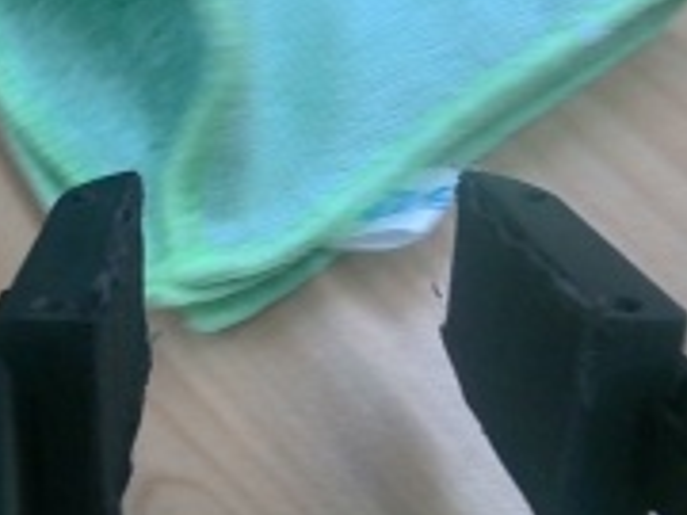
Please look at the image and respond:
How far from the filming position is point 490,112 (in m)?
0.139

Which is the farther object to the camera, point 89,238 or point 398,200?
point 398,200

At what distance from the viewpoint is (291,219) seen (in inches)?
5.10

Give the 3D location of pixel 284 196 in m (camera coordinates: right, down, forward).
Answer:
(-0.010, -0.010, 0.132)

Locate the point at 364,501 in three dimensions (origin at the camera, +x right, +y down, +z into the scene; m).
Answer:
(0.003, 0.040, 0.142)

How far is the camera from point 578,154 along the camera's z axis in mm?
167

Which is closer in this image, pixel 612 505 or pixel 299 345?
pixel 612 505

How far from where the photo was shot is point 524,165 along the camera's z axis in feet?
0.545

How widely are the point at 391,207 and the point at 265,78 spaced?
0.107ft

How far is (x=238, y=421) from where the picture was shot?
5.80 inches

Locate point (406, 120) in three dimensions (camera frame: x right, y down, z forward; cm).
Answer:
(1.0, -2.2, 13.4)

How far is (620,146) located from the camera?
0.167 m

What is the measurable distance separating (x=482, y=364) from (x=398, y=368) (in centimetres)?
5.6

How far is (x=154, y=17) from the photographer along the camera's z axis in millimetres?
153

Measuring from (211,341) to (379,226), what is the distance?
0.041 metres

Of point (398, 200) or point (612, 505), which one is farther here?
point (398, 200)

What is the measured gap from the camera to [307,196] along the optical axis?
0.131m

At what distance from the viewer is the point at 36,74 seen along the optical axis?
0.158 meters

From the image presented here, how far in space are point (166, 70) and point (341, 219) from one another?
0.049 meters

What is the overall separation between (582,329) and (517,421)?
17 mm

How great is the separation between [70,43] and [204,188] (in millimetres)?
50
